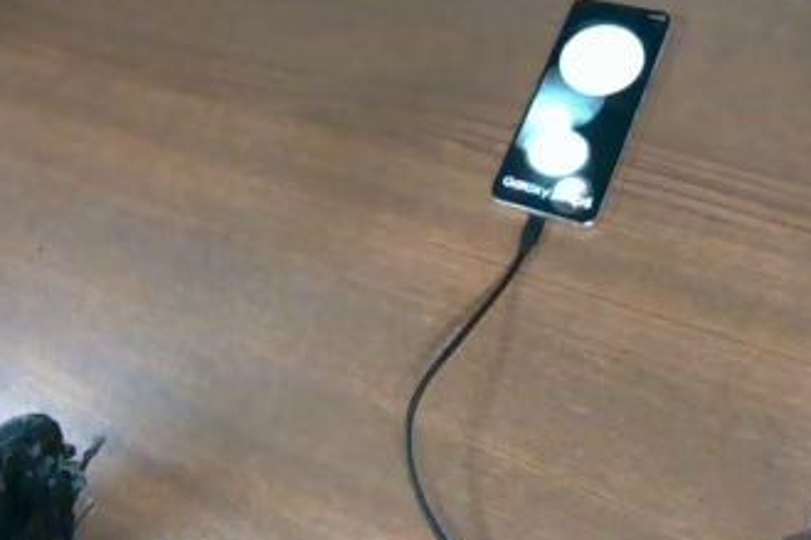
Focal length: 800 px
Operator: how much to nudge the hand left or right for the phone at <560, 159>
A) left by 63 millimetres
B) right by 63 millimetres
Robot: B)
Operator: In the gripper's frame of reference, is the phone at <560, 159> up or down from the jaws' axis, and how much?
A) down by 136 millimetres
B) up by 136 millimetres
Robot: A)
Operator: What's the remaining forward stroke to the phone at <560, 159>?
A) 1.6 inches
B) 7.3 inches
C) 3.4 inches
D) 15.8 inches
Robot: D)
